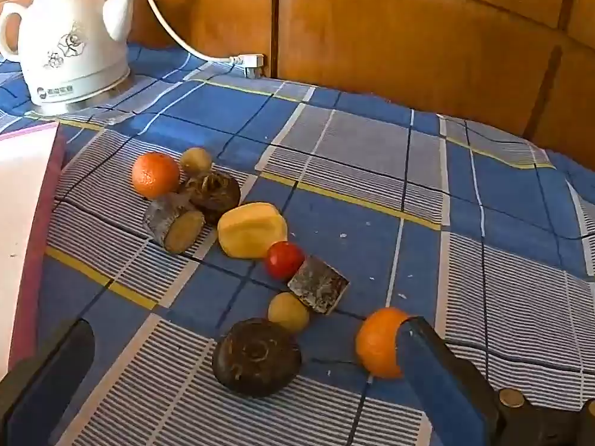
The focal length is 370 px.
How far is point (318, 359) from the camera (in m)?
0.20
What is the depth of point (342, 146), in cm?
35.8
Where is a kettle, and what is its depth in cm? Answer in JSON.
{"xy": [71, 45], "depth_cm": 36.9}
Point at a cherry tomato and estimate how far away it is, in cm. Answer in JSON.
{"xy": [283, 260], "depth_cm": 22.9}
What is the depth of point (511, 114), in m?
0.39
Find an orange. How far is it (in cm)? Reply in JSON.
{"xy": [376, 346], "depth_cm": 17.0}
